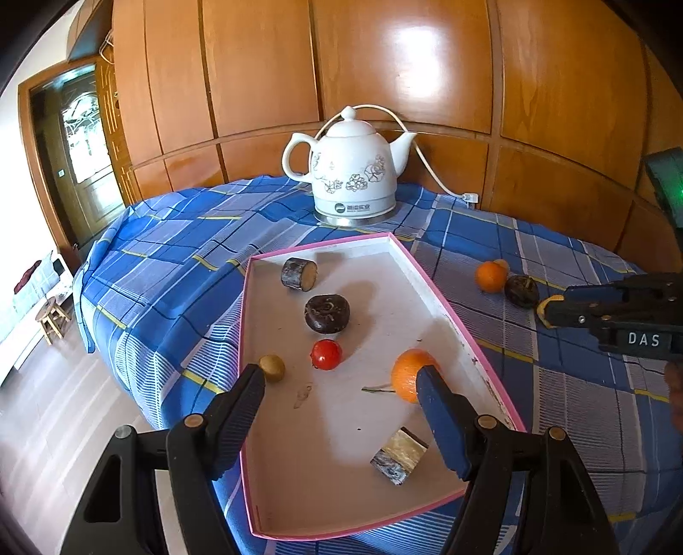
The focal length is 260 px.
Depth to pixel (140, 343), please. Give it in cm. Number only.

24.4

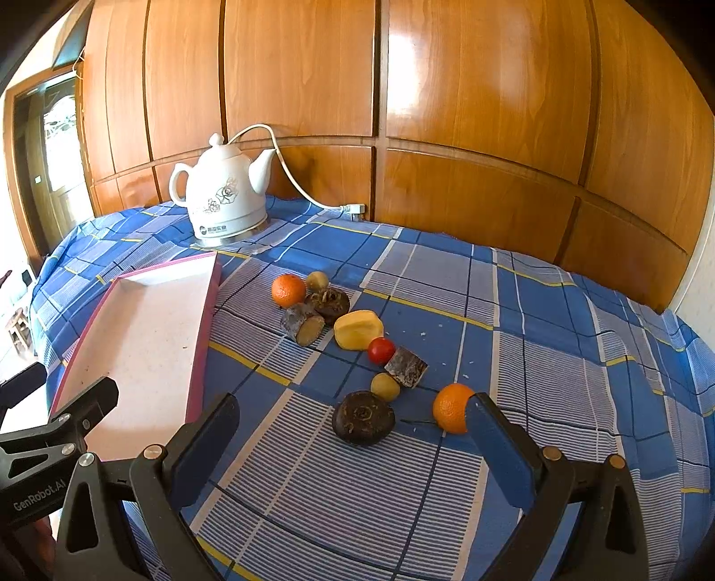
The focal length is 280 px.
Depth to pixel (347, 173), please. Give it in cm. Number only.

48.7

